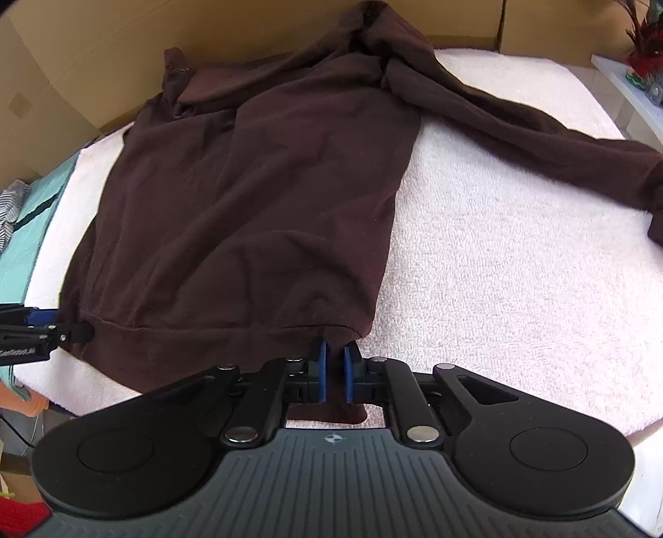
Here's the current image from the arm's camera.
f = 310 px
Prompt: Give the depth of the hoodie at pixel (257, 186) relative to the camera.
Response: 17.6 centimetres

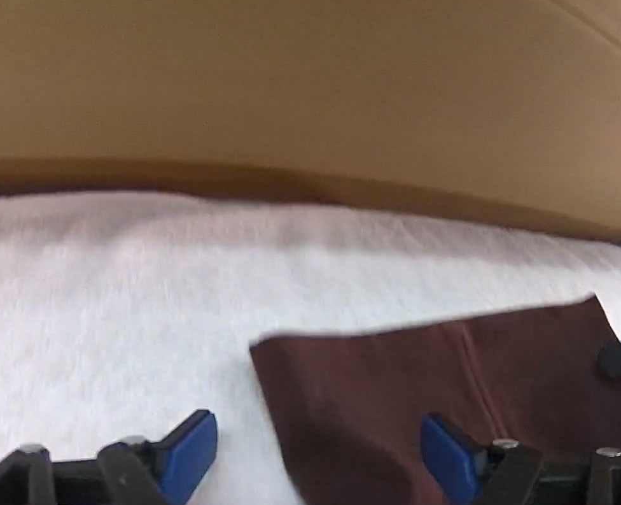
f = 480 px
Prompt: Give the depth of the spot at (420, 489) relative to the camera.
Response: 15.2 centimetres

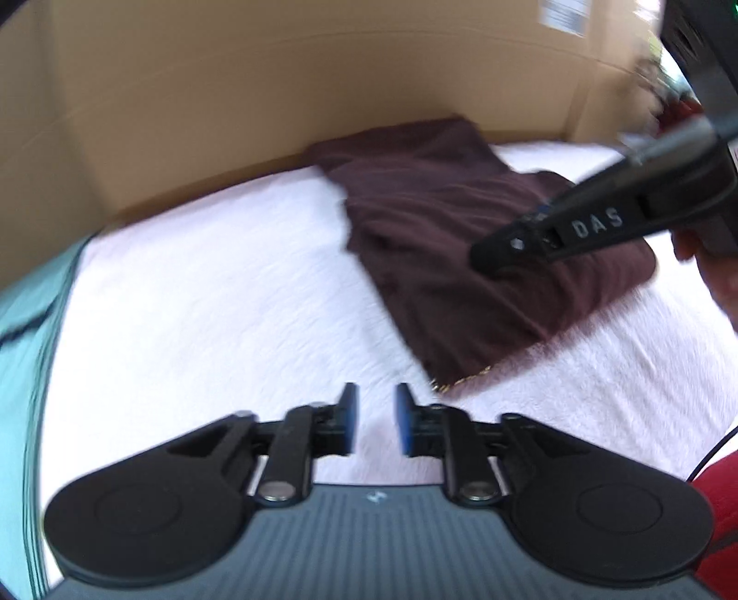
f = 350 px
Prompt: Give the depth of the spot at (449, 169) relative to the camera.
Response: 31.4 centimetres

